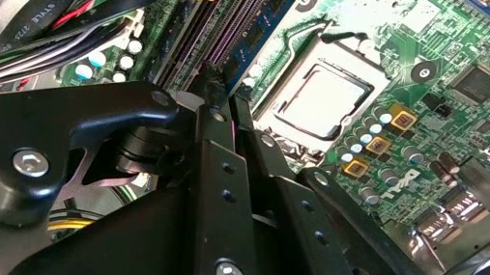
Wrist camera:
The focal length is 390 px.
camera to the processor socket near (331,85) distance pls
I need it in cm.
18.5
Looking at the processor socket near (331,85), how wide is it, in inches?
2.1
